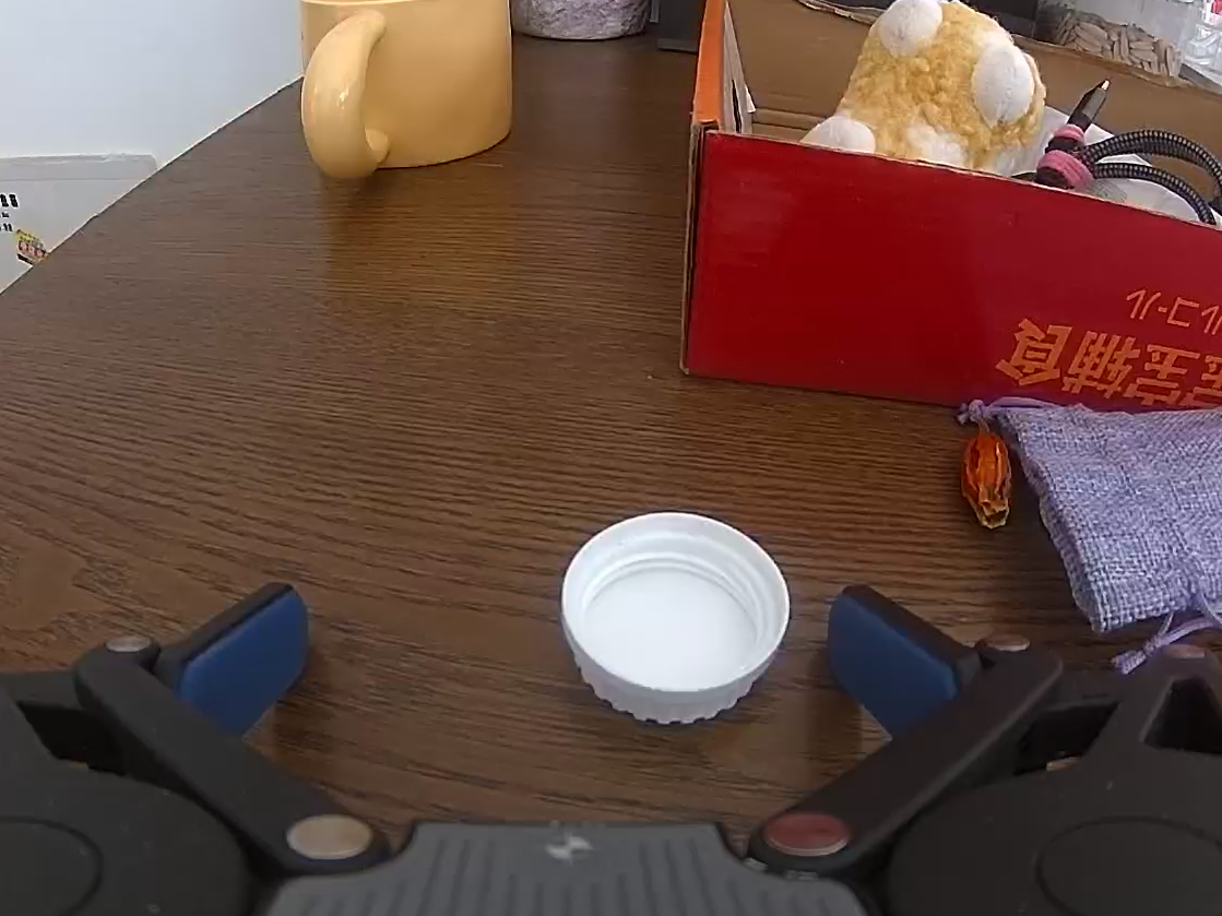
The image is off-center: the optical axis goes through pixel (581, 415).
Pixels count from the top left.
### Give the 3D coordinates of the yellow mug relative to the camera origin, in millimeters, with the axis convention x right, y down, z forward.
(-66, -143, 309)

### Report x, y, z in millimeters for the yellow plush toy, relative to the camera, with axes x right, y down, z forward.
(105, -88, 201)

